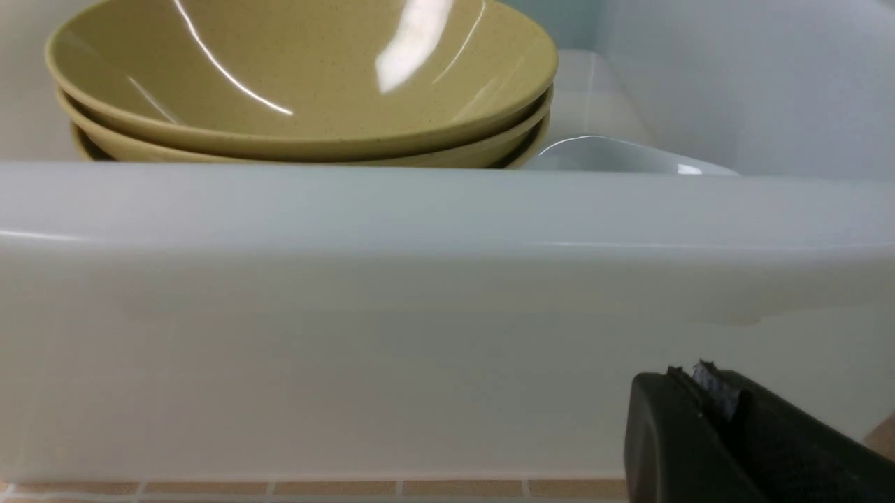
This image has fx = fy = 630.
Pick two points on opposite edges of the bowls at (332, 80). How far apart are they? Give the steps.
Actual size ≈ 18.9 cm
Edge pixels: (56, 80), (552, 80)
Apparent size = 552 - 56 = 496 px
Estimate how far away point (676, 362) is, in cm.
18.0
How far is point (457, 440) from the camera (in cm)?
21.9
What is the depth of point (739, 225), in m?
0.145
